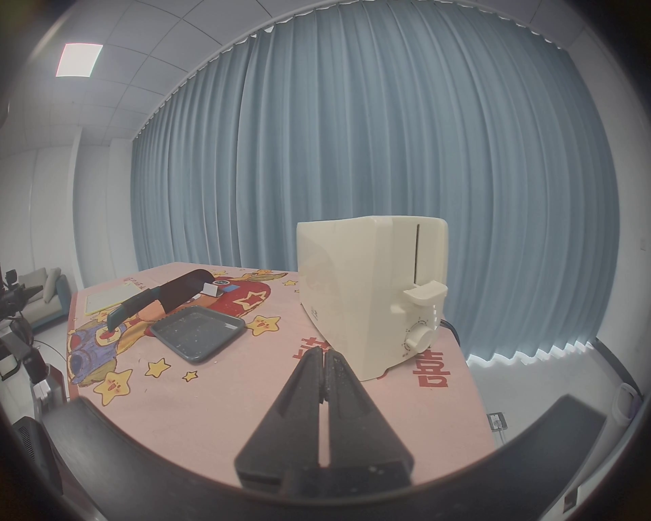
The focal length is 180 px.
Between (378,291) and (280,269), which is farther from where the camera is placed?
(280,269)

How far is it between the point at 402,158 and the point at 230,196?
1.16 m

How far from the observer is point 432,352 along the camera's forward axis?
18.1 cm

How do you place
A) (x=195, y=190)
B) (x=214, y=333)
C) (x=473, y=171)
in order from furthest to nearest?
(x=195, y=190)
(x=473, y=171)
(x=214, y=333)

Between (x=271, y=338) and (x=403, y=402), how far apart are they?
18.2 cm

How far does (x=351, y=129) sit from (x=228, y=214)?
1017mm

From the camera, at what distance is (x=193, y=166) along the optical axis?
125.9cm

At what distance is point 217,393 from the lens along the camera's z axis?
0.13 metres

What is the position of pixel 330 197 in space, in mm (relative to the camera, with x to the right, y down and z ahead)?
(27, -353, 965)

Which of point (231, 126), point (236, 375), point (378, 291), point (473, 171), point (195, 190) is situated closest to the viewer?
point (378, 291)

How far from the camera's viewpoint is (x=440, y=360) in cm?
16.8

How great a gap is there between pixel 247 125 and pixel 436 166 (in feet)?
4.11

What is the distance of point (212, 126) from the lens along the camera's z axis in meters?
1.13

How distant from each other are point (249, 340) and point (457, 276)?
3.375ft

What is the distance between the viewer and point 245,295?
14.89 inches

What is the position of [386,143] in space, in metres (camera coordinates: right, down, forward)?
(0.318, -0.611, 0.792)

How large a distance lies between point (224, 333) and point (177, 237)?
2005mm

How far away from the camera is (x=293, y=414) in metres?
0.05

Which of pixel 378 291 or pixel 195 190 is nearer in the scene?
pixel 378 291

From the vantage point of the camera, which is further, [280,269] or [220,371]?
[280,269]

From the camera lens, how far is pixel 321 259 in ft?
0.67

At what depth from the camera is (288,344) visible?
0.22 meters

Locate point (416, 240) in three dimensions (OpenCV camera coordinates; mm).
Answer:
(85, -18, 153)
